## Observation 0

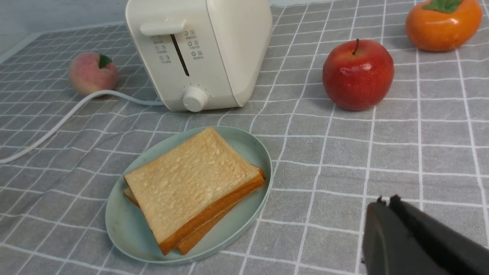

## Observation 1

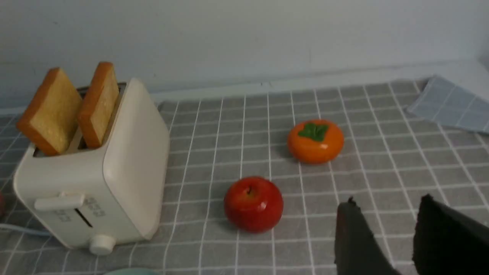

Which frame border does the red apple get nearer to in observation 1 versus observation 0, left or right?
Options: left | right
left
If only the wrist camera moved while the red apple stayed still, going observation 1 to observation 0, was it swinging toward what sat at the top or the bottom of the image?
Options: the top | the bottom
the bottom
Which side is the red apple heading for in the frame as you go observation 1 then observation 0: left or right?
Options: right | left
right
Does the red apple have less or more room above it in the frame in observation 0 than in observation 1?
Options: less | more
less
